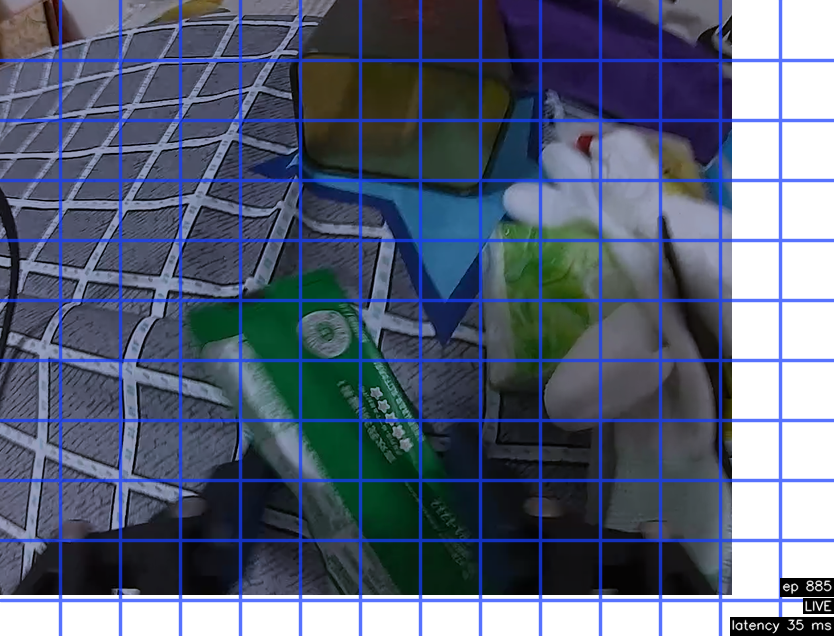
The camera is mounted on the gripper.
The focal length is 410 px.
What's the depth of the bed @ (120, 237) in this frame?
approximately 14.7 centimetres
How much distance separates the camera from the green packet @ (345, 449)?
approximately 10.1 centimetres
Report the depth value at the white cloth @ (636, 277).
approximately 9.6 centimetres
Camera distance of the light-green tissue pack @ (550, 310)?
approximately 11.2 centimetres
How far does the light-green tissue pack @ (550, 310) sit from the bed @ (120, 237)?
approximately 16.3 centimetres
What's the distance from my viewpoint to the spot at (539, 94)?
approximately 20.4 centimetres
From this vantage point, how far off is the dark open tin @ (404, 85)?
approximately 12.7 centimetres
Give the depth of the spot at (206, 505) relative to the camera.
approximately 7.7 centimetres
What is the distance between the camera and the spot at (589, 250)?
approximately 11.2 centimetres
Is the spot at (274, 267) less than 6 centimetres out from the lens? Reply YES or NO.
NO
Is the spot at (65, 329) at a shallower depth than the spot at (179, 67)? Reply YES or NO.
YES
